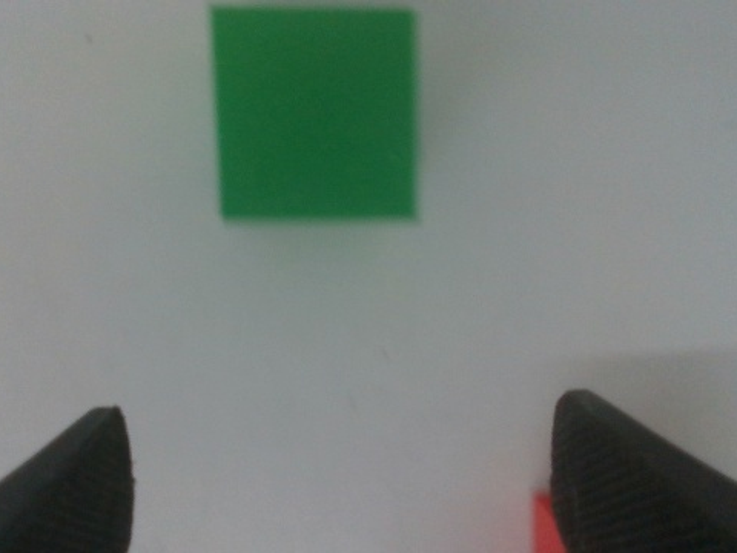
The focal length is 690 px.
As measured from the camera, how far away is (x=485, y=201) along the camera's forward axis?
23.4cm

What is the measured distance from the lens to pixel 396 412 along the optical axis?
9.37 inches

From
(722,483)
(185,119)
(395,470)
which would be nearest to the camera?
(722,483)

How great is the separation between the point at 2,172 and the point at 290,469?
13.3cm

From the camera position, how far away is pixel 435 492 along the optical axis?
0.798 ft

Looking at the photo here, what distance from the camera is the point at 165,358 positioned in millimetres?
223

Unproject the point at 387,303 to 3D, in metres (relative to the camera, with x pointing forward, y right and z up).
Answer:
(0.234, 0.006, -0.009)

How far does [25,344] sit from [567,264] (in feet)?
0.588

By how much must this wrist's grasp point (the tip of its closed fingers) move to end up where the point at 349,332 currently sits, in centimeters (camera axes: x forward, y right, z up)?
(11.3, -0.3, 1.2)

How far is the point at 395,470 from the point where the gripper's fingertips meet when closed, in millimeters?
126

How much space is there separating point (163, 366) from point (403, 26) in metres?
0.128

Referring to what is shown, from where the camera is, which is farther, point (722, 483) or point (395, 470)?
point (395, 470)

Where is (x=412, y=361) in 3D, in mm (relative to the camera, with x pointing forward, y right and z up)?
(237, 15, -29)

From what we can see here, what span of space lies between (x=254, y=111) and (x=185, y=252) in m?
0.054

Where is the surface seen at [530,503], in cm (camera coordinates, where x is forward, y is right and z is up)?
(24.8, 5.6, -7.9)

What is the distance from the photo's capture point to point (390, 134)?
20.4 cm

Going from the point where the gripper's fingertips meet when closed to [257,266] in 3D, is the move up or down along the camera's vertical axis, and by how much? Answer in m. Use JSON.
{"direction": "up", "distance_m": 0.034}

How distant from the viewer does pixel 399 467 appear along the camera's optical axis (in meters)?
0.240

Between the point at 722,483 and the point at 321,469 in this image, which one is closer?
the point at 722,483

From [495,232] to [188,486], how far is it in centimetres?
13.3

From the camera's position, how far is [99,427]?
0.336 ft

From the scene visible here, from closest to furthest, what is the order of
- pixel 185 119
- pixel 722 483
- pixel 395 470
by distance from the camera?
pixel 722 483 < pixel 185 119 < pixel 395 470

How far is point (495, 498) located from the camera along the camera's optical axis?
0.246 meters

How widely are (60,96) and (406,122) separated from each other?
0.107 metres

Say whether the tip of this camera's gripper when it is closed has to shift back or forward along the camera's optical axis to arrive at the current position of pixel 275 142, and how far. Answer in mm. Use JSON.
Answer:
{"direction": "forward", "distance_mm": 77}

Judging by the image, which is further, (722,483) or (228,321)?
(228,321)

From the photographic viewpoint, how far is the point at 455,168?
0.230 meters
